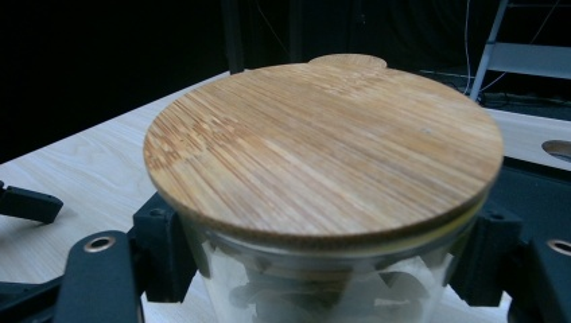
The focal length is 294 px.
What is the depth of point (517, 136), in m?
0.338
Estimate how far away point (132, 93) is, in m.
1.073
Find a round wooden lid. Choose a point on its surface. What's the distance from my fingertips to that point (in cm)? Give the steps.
Where the fingertips would meet: at (308, 178), depth ≈ 11.2 cm
Round wooden lid: at (323, 147), depth ≈ 6.4 cm
Ahead = object depth − fingertip depth = 6.4 − 11.2 = -4.8 cm
Right of the fingertips ≈ 0.0 cm
Down from the fingertips ≈ -1.0 cm
Total distance = √(ahead² + right² + down²) = √((-4.8)² + 0.0² + (-1.0)²) = 4.9 cm
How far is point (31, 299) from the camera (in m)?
0.060
